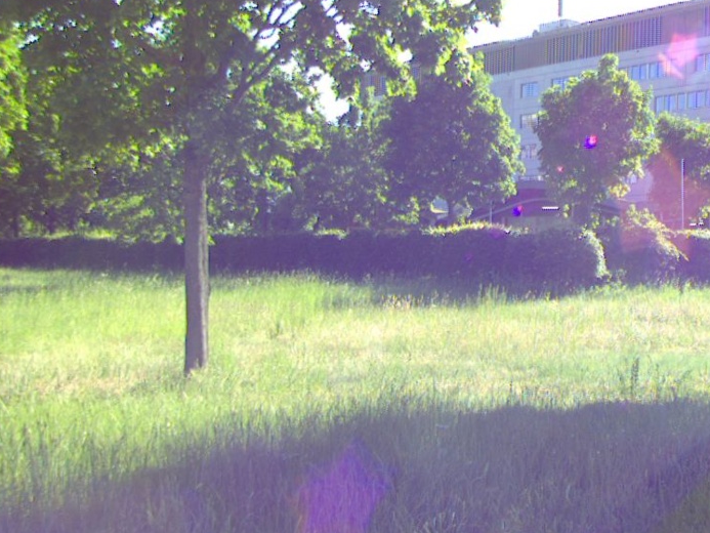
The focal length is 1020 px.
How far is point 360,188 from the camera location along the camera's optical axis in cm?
4505

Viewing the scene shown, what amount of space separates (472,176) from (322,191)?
7340 mm

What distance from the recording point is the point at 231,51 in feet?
29.4

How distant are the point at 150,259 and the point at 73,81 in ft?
145

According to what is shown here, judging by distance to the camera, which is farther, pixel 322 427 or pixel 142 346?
pixel 142 346

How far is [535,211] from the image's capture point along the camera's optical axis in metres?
58.4

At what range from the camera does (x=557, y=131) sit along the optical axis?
34.9 m

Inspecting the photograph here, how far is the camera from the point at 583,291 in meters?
30.4

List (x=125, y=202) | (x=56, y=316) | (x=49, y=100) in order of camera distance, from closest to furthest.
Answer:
(x=49, y=100)
(x=56, y=316)
(x=125, y=202)

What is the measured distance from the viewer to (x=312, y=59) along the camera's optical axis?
477 inches

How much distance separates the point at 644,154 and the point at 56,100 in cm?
2855

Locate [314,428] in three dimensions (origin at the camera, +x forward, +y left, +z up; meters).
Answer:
(6.25, 0.24, -0.96)

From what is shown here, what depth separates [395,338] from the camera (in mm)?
16223

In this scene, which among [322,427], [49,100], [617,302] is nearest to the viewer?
[322,427]

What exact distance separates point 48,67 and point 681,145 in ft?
108

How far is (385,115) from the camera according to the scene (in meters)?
45.1

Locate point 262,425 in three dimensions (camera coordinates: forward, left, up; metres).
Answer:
(6.31, 0.56, -0.94)

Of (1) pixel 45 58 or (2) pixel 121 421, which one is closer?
(2) pixel 121 421

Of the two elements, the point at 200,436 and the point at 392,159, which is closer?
the point at 200,436

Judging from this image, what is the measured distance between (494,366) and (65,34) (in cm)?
686

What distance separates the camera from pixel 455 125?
3993cm

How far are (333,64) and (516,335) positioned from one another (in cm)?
664

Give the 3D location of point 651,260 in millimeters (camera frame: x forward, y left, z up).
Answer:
(33283, -9912, 190)
